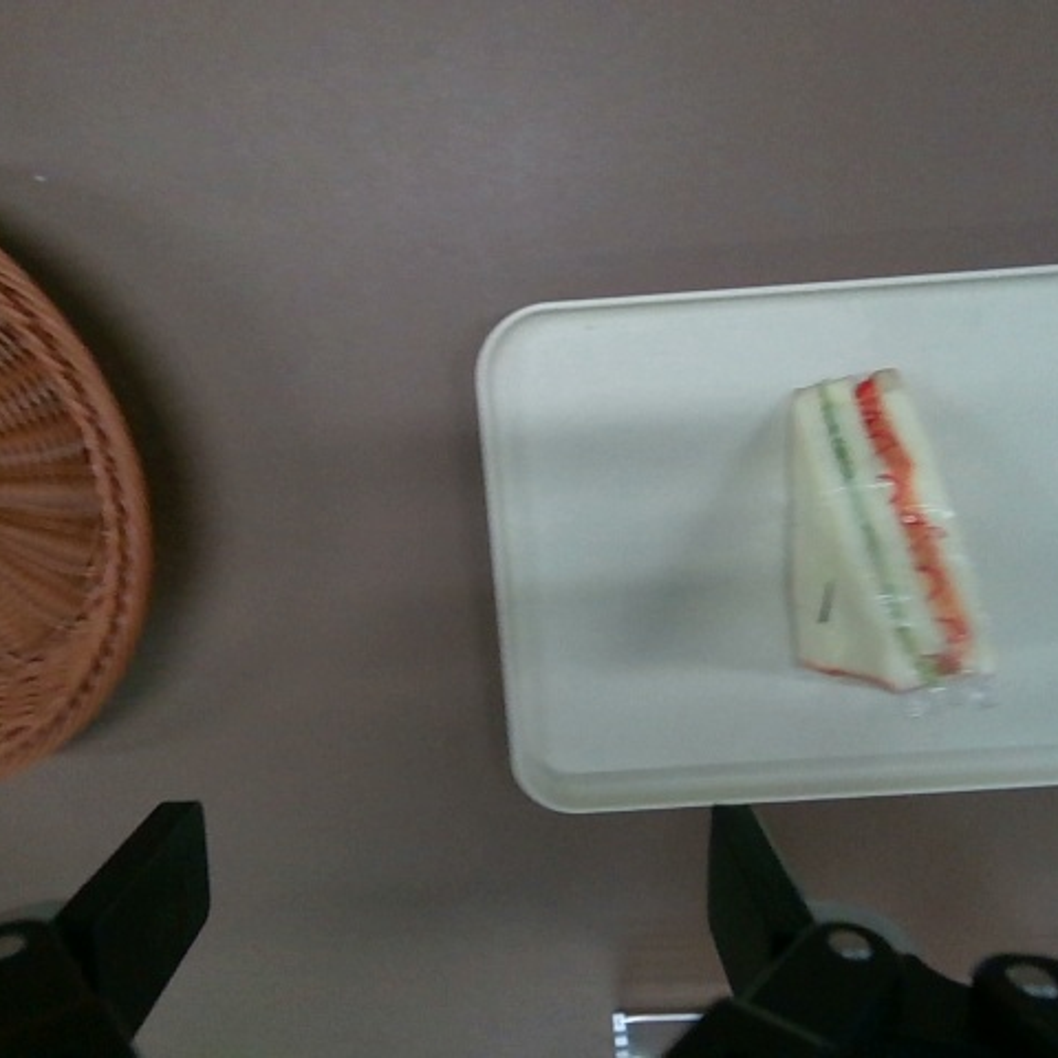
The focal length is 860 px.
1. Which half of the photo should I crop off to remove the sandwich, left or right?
Right
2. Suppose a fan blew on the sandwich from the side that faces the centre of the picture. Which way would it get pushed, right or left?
Right
